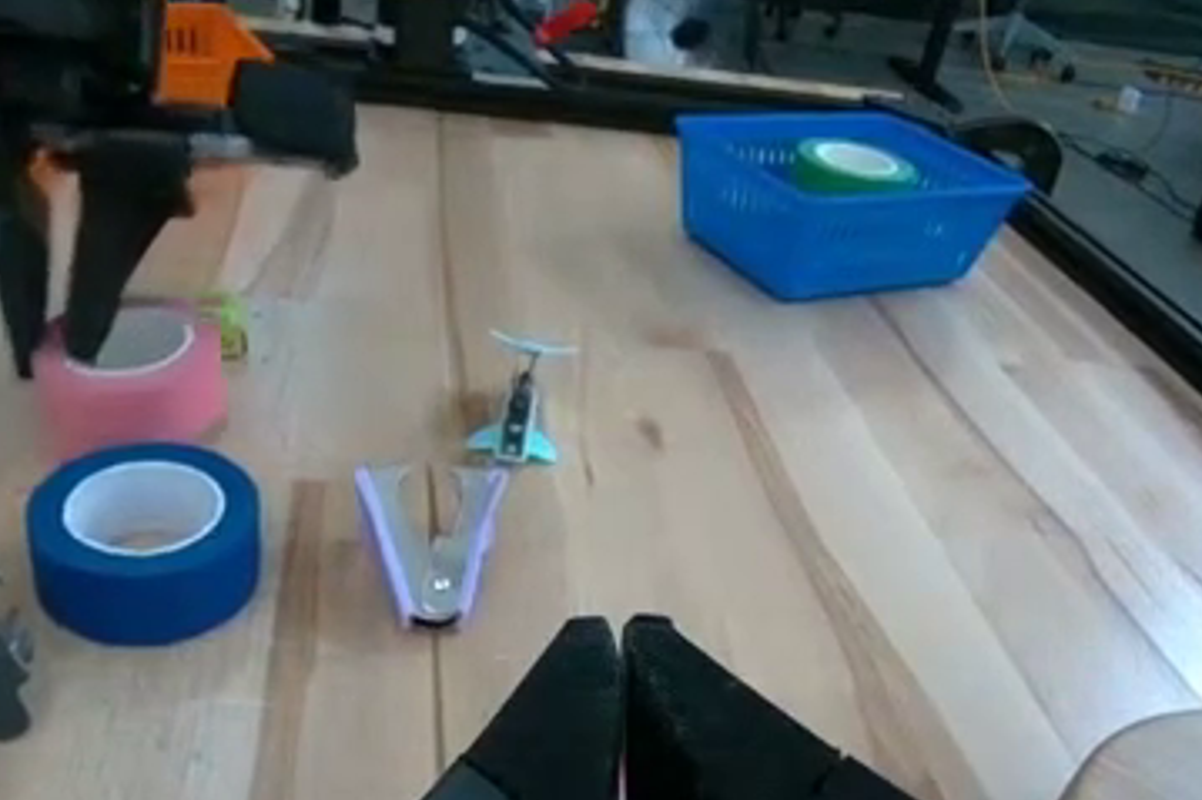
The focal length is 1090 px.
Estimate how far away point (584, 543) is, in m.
0.346
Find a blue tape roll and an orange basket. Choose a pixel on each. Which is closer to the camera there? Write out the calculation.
Blue tape roll: pixel (145, 513), depth ≈ 29.7 cm
Orange basket: pixel (202, 28), depth ≈ 54.1 cm
Comparison: 29.7 < 54.1
Closer to the camera: blue tape roll
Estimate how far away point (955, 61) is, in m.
3.883
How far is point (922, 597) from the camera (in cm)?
34.6
